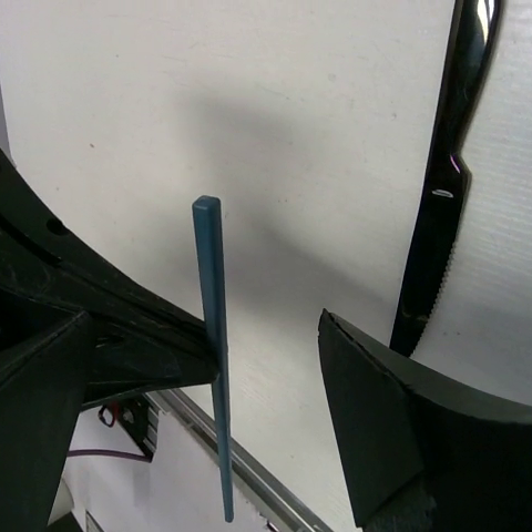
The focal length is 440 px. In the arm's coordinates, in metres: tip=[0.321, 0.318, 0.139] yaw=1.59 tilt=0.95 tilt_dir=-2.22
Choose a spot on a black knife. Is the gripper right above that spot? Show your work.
Black knife: at (474, 21)
Spot straight below the gripper: (208, 320)
Error right in the image ≈ 0.024 m
Error up in the image ≈ 0.103 m
Image right, in the arm's axes = (cos(yaw), sin(yaw)) = (cos(1.59), sin(1.59)) = (-0.019, 1.000)
Image up, in the arm's axes = (-sin(yaw), cos(yaw)) = (-1.000, -0.019)
Move = error right × image right + error up × image up = 0.024 × (-0.019, 1.000) + 0.103 × (-1.000, -0.019) = (-0.103, 0.022) m
Goal = tip + move = (0.321, 0.318) + (-0.103, 0.022) = (0.218, 0.340) m
Length of the move = √((-0.103)² + 0.022²) = 0.105 m
Lined up (within 0.02 m)? 0.105 ≥ 0.02, so no
